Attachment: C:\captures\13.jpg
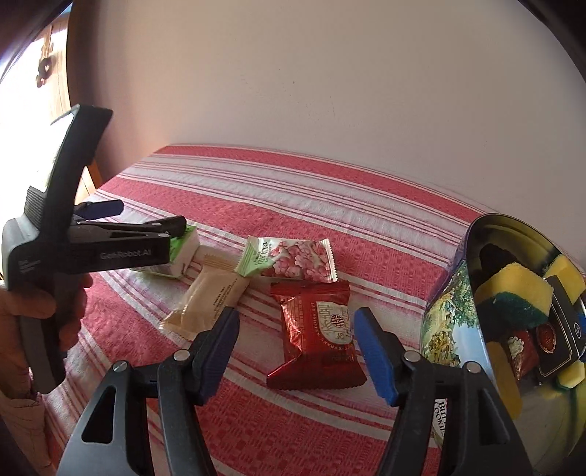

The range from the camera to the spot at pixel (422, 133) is 10.7 inches.
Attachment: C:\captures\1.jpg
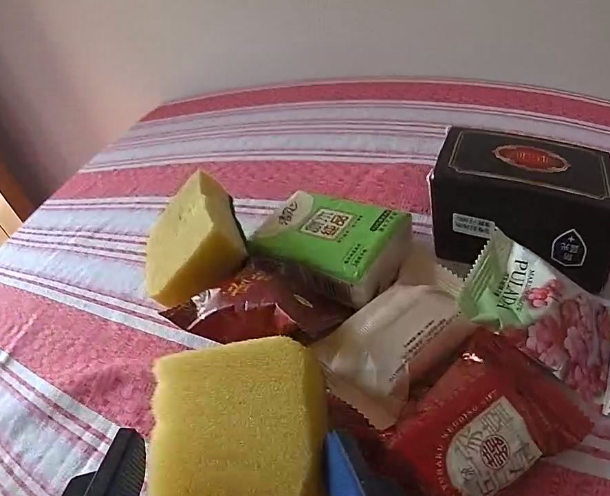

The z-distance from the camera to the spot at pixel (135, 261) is 10.1 inches.
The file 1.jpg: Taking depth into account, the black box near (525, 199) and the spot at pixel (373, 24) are 11.8 inches apart.
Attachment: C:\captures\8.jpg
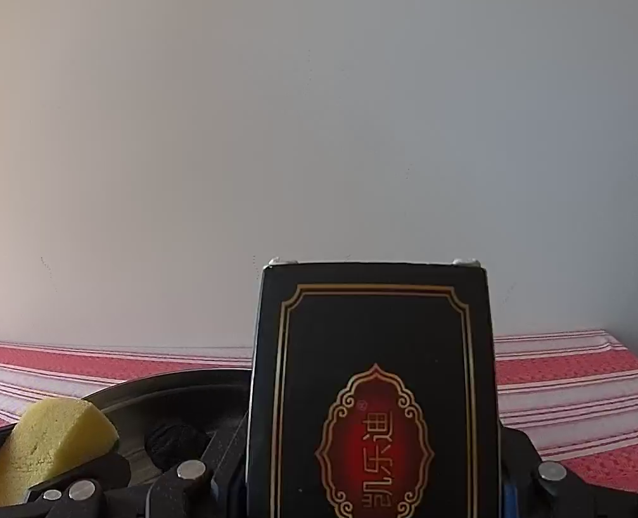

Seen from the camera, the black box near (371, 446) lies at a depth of 3.1 inches.
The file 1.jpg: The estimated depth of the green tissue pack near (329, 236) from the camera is 7.2 inches.
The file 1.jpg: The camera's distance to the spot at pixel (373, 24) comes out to 14.9 inches.
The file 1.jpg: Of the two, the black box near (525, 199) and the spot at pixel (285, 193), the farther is the spot at pixel (285, 193).
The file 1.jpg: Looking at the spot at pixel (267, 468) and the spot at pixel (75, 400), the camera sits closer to the spot at pixel (267, 468).
